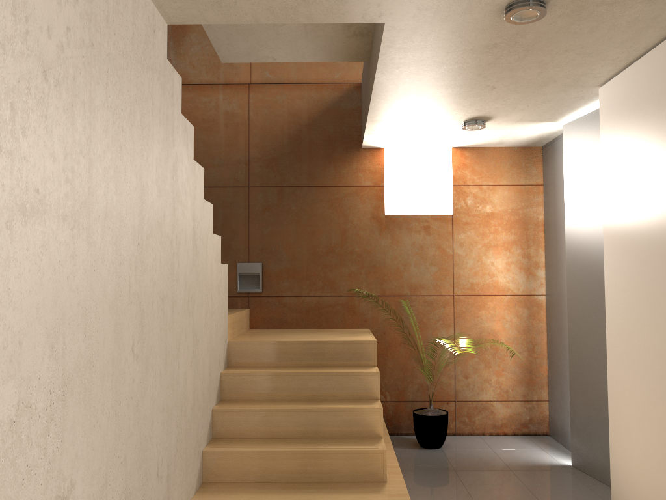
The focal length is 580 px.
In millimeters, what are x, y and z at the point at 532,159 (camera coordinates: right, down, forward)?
(1776, -806, 5121)

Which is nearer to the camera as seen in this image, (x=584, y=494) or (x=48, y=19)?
(x=48, y=19)

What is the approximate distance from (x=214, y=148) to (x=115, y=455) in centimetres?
355

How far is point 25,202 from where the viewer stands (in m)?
1.43

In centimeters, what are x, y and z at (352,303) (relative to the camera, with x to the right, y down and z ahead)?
(17, 47, 507)

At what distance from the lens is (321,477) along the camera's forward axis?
10.7 ft

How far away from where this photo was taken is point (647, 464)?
2998 millimetres

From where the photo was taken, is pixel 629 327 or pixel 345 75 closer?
pixel 629 327

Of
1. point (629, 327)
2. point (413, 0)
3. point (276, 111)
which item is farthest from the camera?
point (276, 111)

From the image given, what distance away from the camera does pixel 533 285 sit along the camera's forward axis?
506 cm

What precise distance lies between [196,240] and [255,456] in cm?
127

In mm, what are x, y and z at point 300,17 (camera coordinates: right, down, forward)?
(-144, -1041, 2583)

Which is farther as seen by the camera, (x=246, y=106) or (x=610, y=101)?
(x=246, y=106)

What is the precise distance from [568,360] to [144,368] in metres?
3.48

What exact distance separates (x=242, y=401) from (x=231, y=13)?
237cm

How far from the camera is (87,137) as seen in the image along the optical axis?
5.88 ft

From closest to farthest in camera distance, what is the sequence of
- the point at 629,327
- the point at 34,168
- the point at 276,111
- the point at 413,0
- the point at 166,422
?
the point at 34,168 < the point at 413,0 < the point at 166,422 < the point at 629,327 < the point at 276,111

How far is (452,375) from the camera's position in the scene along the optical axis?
503 cm

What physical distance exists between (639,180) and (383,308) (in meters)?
2.20

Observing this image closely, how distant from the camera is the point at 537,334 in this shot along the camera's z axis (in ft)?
16.5

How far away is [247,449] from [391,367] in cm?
200

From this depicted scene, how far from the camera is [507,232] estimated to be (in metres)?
5.09

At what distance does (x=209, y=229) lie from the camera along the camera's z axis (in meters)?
3.49
